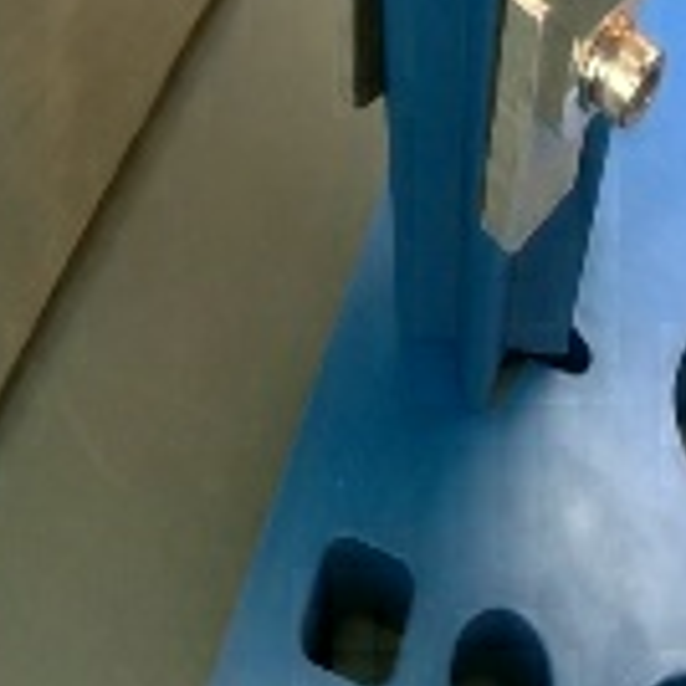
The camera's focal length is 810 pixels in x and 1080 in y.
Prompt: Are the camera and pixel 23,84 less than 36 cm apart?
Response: Yes.

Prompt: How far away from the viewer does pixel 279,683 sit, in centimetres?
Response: Approx. 17.9 cm.

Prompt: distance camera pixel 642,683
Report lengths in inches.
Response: Approx. 6.8 in.

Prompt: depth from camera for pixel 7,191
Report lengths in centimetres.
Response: Approx. 26.4 cm.

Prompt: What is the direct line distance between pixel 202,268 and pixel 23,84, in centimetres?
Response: Approx. 7.4 cm.

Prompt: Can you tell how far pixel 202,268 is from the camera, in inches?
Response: Approx. 11.0 in.

